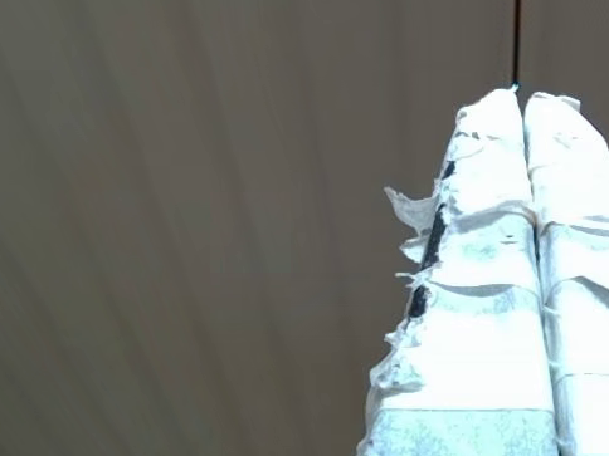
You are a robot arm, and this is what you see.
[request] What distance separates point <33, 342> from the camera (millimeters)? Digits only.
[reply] 543
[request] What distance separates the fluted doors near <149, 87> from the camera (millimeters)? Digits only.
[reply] 386
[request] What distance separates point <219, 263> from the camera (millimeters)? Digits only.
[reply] 474
